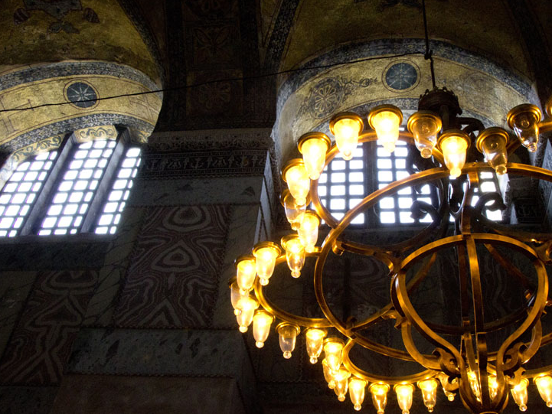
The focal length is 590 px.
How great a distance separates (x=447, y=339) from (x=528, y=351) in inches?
108

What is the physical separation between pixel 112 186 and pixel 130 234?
92.0 inches

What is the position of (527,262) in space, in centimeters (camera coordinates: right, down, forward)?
(255, 57, 584)

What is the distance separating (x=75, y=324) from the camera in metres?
5.76

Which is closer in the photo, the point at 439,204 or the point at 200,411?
the point at 439,204

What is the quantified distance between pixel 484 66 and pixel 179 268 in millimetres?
4343

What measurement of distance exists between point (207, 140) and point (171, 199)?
2.95 feet

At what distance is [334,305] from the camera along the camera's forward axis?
19.1 ft

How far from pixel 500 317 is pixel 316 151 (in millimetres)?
3508

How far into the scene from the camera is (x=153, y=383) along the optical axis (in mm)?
4593

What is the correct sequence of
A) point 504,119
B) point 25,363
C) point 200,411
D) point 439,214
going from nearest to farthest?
point 439,214, point 200,411, point 25,363, point 504,119

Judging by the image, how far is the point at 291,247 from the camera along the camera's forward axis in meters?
3.30

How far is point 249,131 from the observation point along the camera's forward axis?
21.4ft

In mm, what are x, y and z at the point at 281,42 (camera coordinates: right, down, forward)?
(65, -1959, 6999)

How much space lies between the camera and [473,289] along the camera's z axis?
9.04 feet

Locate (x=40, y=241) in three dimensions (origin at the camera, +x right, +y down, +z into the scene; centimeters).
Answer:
(-257, 37, 672)

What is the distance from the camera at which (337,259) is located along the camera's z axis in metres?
6.16

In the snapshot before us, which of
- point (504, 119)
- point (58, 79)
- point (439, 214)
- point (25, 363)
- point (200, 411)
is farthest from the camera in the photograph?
point (58, 79)

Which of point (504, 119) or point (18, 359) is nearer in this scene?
point (18, 359)

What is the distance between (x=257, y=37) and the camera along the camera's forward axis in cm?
693

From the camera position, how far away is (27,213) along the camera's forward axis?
7662 millimetres

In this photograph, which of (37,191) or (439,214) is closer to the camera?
(439,214)

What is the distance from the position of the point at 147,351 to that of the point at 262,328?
166 cm
